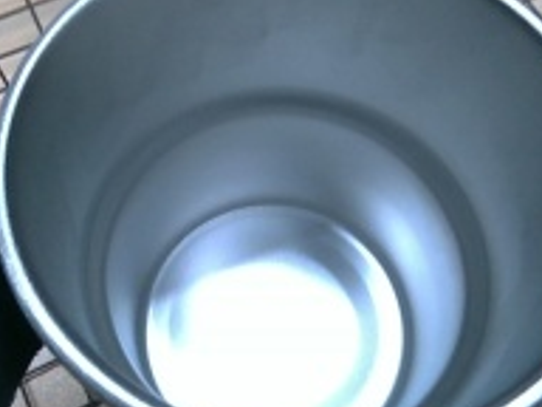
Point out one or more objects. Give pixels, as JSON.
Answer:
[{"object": "metal cup", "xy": [303, 196]}]

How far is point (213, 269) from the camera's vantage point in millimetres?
119

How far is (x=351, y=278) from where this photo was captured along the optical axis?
11.8cm

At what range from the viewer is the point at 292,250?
0.120m

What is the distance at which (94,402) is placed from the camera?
0.145 m

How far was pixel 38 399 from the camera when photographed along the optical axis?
0.472 ft

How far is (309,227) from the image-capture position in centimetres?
11.9

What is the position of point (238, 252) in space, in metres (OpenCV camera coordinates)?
(-0.007, 0.009, 0.120)

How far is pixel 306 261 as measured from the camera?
0.120 meters

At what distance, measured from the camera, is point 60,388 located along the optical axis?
145 mm
